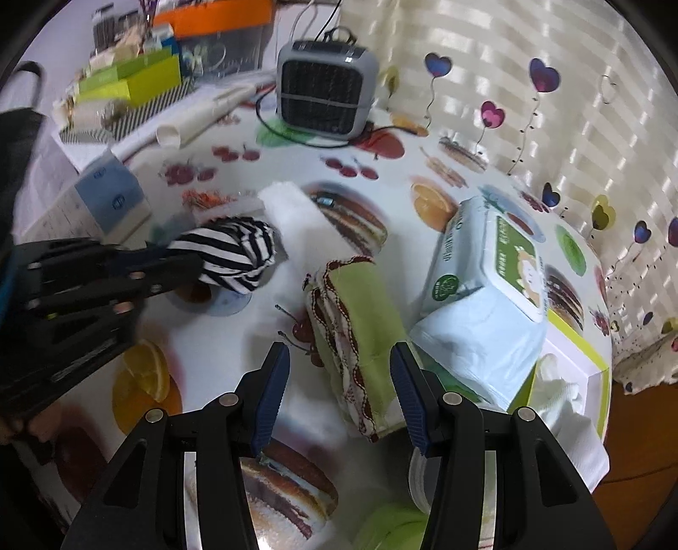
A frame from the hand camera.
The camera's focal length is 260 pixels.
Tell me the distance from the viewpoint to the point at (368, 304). About 6.2 inches
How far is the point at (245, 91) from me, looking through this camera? About 13.3 inches
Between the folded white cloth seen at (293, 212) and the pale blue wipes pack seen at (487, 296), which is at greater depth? The folded white cloth
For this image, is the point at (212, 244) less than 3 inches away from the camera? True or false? False
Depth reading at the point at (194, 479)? About 4.5 inches
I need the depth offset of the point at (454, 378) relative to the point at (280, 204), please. About -1.9 inches
